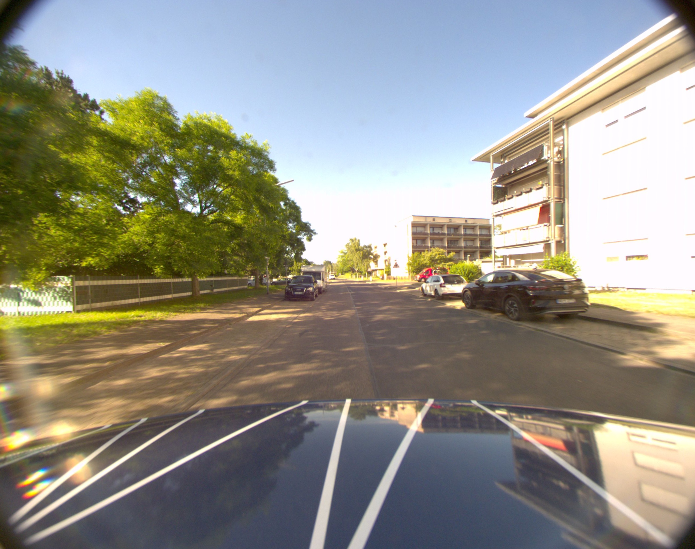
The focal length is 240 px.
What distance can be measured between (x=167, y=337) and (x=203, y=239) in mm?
5543

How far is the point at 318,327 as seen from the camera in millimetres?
8071

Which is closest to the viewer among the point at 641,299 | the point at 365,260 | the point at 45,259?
the point at 45,259

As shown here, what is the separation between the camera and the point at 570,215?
16.7 meters

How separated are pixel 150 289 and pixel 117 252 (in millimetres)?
7147

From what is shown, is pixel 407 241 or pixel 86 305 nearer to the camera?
pixel 86 305

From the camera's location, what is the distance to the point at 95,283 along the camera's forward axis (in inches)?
427

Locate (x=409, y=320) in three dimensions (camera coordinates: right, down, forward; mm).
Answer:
(2155, 1536, 8658)

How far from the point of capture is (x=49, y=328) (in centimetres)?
733

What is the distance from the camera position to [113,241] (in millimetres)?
7179

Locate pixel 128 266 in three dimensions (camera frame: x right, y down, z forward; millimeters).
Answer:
(-12214, -568, 13518)

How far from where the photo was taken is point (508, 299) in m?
7.64

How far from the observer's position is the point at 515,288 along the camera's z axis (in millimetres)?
7449

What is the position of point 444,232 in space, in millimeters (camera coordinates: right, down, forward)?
(20770, -9739, 53027)

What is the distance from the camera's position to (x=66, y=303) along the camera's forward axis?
9909mm

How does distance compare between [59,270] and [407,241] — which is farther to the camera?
[407,241]

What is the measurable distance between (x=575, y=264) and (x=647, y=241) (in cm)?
437

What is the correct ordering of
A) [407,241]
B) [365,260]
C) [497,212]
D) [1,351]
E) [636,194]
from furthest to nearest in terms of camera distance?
[365,260], [407,241], [497,212], [636,194], [1,351]

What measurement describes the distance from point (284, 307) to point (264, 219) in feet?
22.3

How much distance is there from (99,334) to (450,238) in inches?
2233

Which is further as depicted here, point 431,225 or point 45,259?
point 431,225

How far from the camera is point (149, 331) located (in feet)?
23.5

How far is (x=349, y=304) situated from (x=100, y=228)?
407 inches
